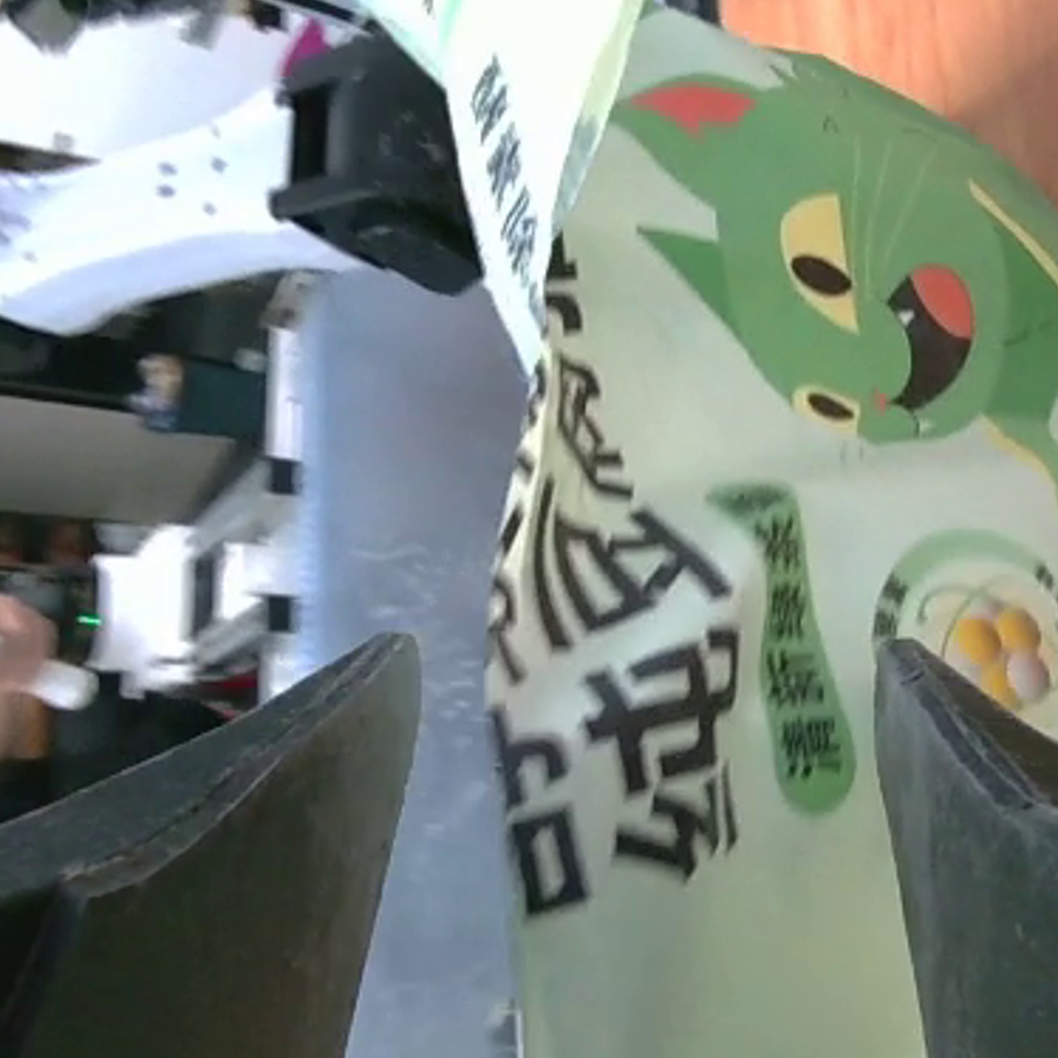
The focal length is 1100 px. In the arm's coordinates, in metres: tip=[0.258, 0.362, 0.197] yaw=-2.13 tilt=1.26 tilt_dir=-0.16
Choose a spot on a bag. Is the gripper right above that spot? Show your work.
Bag: pixel (852, 403)
Spot straight below the gripper: (642, 666)
Gap right in the image: about 0.000 m
Gap up in the image: about 0.046 m
Image right, in the arm's axes = (cos(yaw), sin(yaw)) = (cos(-2.13), sin(-2.13)) = (-0.531, -0.848)
Image up, in the arm's axes = (-sin(yaw), cos(yaw)) = (0.848, -0.531)
Move = gap right * image right + gap up * image up = 0.000 * (-0.531, -0.848) + 0.046 * (0.848, -0.531) = (0.039, -0.024) m
Goal = tip + move = (0.258, 0.362) + (0.039, -0.024) = (0.297, 0.338) m
Length of the move = sqrt(0.039^2 + (-0.024)^2) = 0.046 m
Lined up (within 0.02 m)? 0.046 >= 0.02, so no
